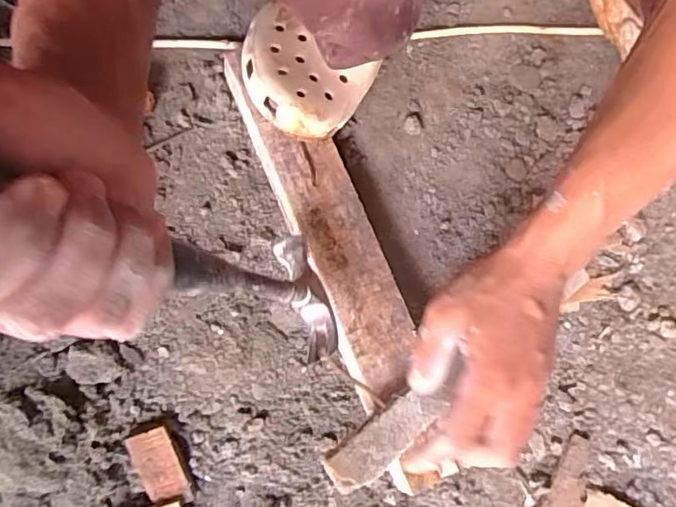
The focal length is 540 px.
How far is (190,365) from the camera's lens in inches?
18.32

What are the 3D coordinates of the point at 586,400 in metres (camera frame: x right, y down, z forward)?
(0.227, 0.133, 0.479)

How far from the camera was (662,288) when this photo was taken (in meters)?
0.499

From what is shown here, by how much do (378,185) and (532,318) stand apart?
0.219 m

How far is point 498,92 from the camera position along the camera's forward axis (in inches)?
20.07

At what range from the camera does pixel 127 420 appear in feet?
1.525

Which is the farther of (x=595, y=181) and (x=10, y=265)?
(x=595, y=181)

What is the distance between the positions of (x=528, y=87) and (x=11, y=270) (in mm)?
476

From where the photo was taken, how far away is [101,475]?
1.509 ft

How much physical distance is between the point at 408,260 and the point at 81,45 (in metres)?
0.323

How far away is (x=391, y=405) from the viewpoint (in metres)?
0.403

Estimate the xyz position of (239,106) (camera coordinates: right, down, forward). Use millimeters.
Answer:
(-85, -129, 480)

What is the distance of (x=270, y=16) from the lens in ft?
1.439

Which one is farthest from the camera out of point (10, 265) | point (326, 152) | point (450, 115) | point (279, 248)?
point (450, 115)

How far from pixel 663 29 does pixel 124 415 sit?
463mm

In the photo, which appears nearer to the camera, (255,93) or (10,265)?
(10,265)

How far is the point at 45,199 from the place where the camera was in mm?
173

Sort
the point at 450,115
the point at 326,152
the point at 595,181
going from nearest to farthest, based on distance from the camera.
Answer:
the point at 595,181 < the point at 326,152 < the point at 450,115

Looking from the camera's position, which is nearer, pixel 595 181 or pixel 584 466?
pixel 595 181

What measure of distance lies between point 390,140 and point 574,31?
8.73 inches

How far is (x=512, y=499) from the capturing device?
472 millimetres

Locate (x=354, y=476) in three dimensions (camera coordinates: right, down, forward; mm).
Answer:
(13, 154, 381)

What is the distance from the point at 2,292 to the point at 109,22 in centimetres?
15.1
